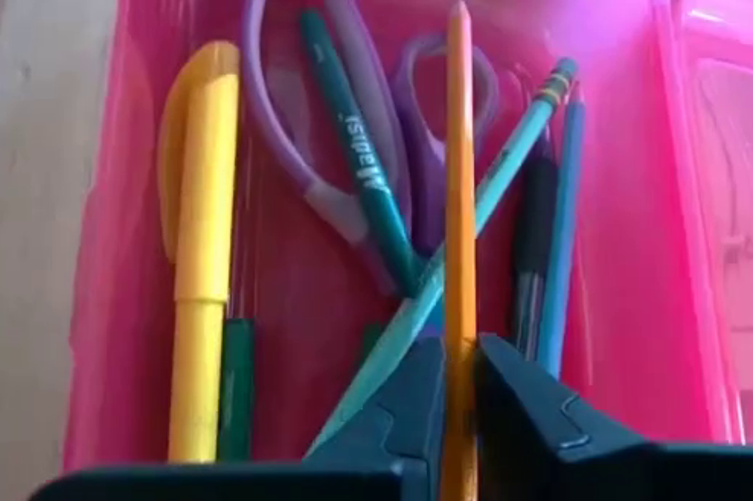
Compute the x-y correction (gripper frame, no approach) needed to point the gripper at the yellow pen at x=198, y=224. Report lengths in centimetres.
It's 5.7 centimetres to the left and 2.7 centimetres up in the gripper's frame.
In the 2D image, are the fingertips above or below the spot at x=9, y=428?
In the 2D image, the fingertips are above the spot at x=9, y=428.
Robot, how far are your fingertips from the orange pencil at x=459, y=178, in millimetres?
Distance is 39 millimetres.
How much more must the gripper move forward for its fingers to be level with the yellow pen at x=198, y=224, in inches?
I'd say 0.4 inches.
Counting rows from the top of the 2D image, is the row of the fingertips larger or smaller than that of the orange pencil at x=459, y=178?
The row number is larger for the fingertips.
